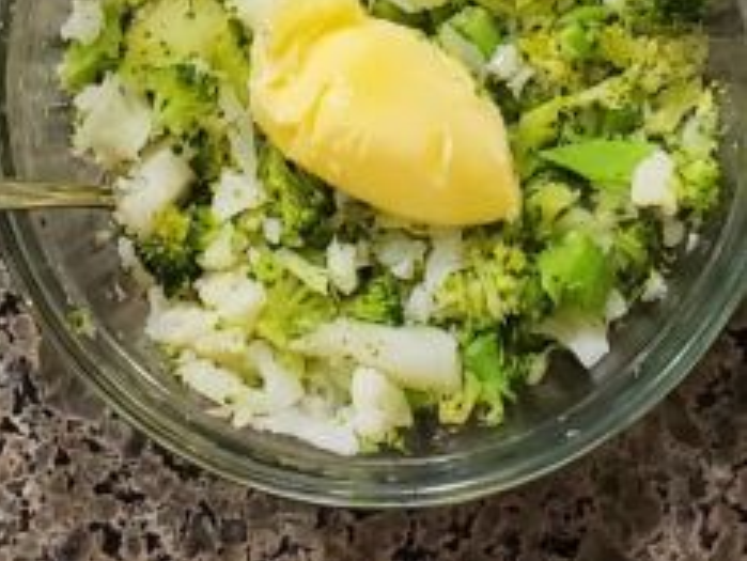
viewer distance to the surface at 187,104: 76 cm.
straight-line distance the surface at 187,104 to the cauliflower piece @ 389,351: 7 cm.
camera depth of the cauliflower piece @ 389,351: 74 cm.
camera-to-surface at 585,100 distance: 75 cm.
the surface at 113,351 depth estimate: 76 cm.
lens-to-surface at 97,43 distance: 77 cm.
